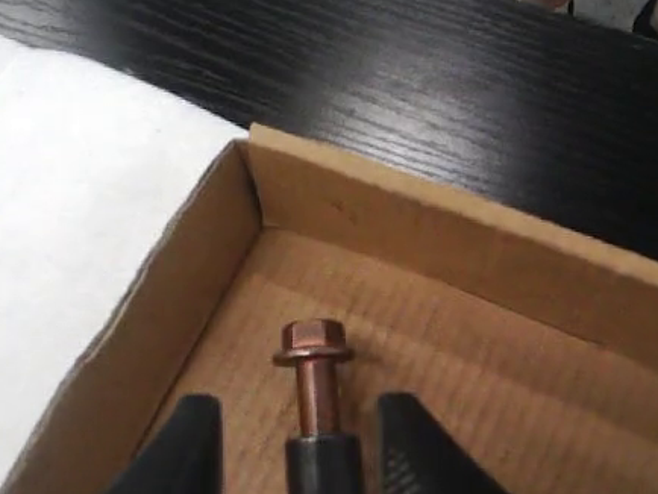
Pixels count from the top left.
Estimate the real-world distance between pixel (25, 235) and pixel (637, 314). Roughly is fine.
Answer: 17 cm
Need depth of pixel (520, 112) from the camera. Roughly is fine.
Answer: 23 cm
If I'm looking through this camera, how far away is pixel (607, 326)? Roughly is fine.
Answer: 18 cm
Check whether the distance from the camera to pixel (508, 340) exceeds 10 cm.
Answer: yes
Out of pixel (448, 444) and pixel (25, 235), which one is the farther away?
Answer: pixel (25, 235)
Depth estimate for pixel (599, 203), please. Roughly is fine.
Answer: 21 cm
